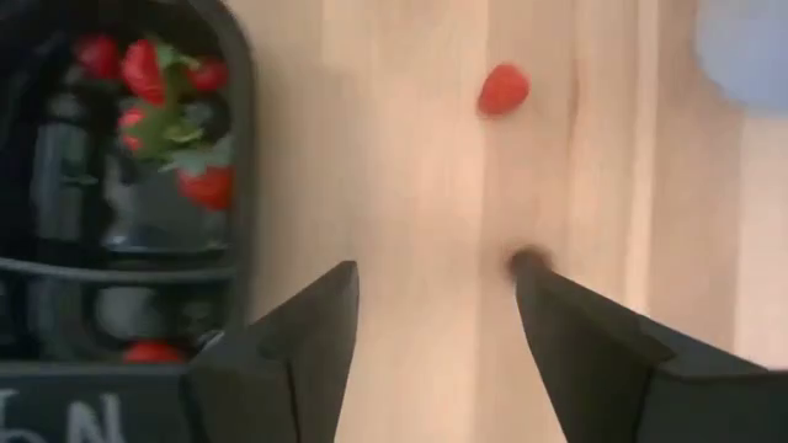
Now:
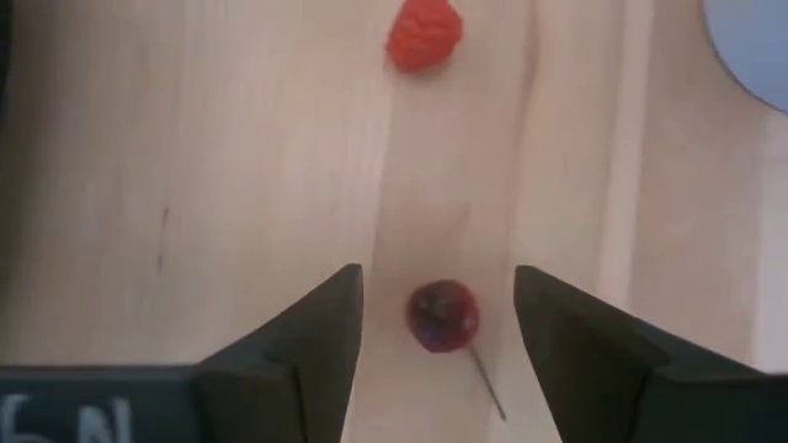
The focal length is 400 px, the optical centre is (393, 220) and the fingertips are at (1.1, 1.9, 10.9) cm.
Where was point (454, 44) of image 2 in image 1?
[525, 97]
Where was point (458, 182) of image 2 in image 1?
[531, 183]
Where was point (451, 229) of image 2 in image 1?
[528, 212]
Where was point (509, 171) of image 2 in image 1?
[564, 172]
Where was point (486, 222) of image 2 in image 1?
[551, 206]
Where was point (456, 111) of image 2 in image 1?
[527, 137]
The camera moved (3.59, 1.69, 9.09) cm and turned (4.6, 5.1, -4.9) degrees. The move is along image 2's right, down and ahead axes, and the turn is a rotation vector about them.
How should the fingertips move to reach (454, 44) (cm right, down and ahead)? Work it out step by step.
Same point in image 1: (525, 97)
Lens distortion: small
With the camera's turn undone = (525, 97) rotated by (-4.6, -5.1, 4.9) degrees = (493, 144)
Disparity in y = 144 - 44 = 100 px
Pixels from centre = 144 - 220 = -76 px
Depth = (focal length * move down - pixels from centre * move ahead) / disparity = (400 * 1.69 - (-76) * 9.09) / 100 = (676 - (-690.84)) / 100 = 1366.84 / 100 = 13.7 cm
Right of the camera = (x - centre x) * depth / focal length = (454 - 393) * 13.7 / 400 = 2.1 cm
Down from the camera = (y - centre y) * depth / focal length = (44 - 220) * 13.7 / 400 = -6.0 cm
Offset = (right, down, depth) - fingertips = (2.1, -6.0, 13.7) - (1.1, 1.9, 10.9) = (1.0, -7.9, 2.8) cm
Would closing now pinch that exact spot? no
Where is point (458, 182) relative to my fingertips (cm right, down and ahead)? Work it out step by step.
Same point in image 1: (531, 183)
Lens distortion: small
With the camera's turn undone = (531, 183) rotated by (-4.6, -5.1, 4.9) degrees = (493, 226)
Disparity in y = 226 - 182 = 44 px
Pixels from centre = 226 - 220 = 6 px
Depth = (focal length * move down - pixels from centre * move ahead) / disparity = (400 * 1.69 - 6 * 9.09) / 44 = (676 - 54.54) / 44 = 621.46 / 44 = 14.1 cm
Right of the camera = (x - centre x) * depth / focal length = (458 - 393) * 14.1 / 400 = 2.3 cm
Down from the camera = (y - centre y) * depth / focal length = (182 - 220) * 14.1 / 400 = -1.3 cm
Offset = (right, down, depth) - fingertips = (2.3, -1.3, 14.1) - (1.1, 1.9, 10.9) = (1.2, -3.2, 3.2) cm
Would closing now pinch that exact spot? no
